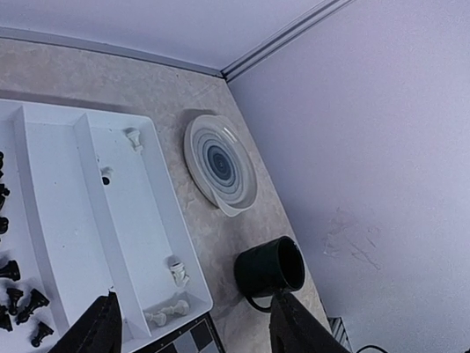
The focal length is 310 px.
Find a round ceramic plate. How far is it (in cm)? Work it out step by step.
Location: (220, 165)
Edges: (196, 118), (242, 211)
Size in pixels = sqrt((242 - 196)^2 + (211 - 118)^2) = 104 px
Real size ≈ 18.1 cm
Depth = focal length * real size / size in pixels = 310 * 18.1 / 104 = 54.0 cm
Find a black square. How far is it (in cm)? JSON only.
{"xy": [202, 337], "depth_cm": 34.3}
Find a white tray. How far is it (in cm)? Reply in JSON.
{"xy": [83, 238], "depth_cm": 31.0}
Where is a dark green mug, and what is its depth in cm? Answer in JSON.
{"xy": [271, 267], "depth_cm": 42.3}
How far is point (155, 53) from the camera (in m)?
0.61
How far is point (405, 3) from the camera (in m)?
0.55
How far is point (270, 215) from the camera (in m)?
0.64
